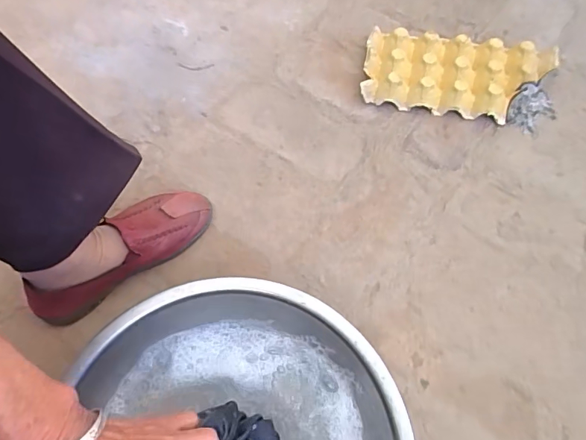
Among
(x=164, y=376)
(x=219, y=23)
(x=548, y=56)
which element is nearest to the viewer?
(x=164, y=376)

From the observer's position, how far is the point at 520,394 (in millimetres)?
509

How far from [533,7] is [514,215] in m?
0.414

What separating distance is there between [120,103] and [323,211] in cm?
38.3

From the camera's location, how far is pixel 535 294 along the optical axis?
0.559m

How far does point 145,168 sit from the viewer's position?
655 mm

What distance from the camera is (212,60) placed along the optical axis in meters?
0.753

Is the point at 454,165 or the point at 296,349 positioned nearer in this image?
the point at 296,349

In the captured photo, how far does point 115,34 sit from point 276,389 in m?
0.672

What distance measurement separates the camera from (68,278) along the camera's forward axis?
19.77 inches

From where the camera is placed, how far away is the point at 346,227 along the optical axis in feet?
1.982

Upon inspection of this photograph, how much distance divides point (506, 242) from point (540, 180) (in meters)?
0.118

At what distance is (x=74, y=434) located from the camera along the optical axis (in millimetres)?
311

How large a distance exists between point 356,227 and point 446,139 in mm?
207

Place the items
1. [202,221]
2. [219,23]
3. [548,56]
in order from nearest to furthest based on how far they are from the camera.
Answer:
[202,221]
[548,56]
[219,23]

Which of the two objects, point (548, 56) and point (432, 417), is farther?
point (548, 56)

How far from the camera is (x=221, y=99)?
72.3 centimetres

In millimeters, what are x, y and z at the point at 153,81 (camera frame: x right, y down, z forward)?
(-233, -231, 735)

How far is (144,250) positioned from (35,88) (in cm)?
23.3

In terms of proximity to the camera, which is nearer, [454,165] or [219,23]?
[454,165]

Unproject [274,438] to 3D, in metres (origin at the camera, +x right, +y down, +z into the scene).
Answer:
(-0.018, 0.217, 0.436)

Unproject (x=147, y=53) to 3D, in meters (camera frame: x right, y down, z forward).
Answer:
(-0.252, -0.289, 0.760)

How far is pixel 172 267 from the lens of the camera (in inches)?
23.29
